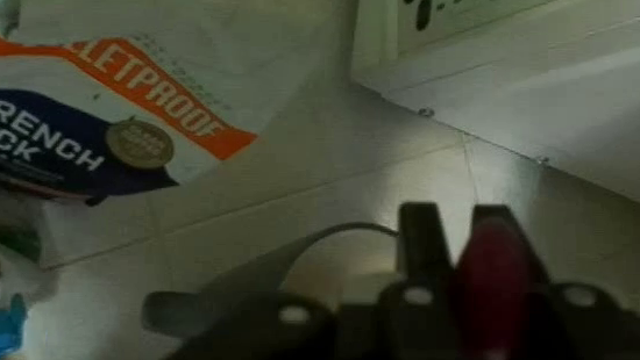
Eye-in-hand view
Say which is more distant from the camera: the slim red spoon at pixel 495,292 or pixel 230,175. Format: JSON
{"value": "pixel 230,175"}
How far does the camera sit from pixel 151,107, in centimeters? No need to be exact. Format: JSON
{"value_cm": 28}
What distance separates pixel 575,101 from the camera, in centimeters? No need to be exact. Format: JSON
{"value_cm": 44}
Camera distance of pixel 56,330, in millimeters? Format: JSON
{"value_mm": 366}
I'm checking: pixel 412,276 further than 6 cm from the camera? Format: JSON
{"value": true}
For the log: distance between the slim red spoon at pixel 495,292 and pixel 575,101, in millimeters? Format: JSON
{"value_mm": 322}
